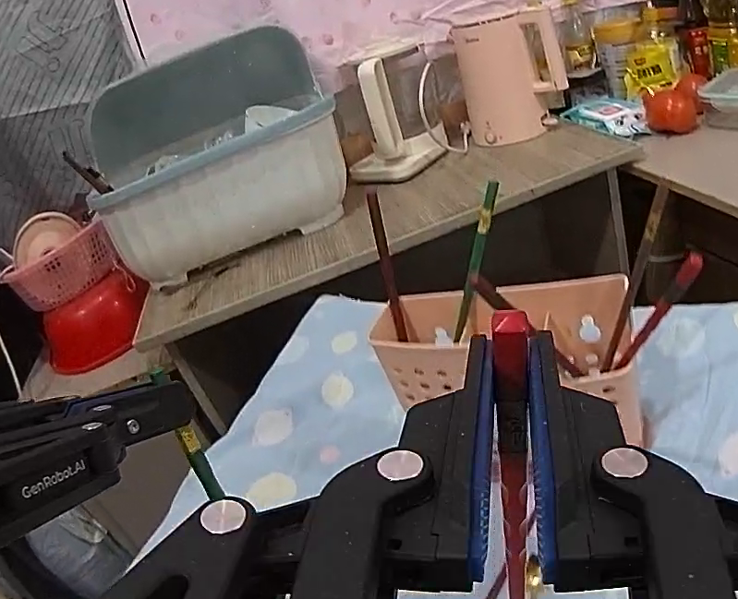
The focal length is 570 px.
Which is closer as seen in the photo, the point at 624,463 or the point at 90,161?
the point at 624,463

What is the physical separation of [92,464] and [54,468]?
0.015 meters

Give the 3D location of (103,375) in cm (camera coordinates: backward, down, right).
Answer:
(-88.9, 13.8, -45.2)

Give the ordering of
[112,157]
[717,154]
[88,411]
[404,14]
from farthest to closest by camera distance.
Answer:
[404,14]
[112,157]
[717,154]
[88,411]

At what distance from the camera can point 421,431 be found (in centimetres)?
9.5

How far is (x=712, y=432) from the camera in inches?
15.26

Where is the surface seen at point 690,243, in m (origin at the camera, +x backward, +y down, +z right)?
(-0.920, -0.092, 0.579)

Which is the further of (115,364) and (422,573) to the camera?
(115,364)

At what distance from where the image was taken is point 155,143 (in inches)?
38.18

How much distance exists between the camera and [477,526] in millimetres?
74

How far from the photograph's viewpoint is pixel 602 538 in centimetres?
6.6

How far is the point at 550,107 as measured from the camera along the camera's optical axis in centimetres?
103.1

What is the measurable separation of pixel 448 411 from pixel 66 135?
1100 millimetres

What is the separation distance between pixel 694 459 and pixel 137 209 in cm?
75.9

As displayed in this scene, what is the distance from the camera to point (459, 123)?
1.089 m

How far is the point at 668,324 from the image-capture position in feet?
1.608

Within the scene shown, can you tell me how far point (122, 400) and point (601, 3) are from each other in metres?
1.271

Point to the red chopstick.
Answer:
(511, 479)
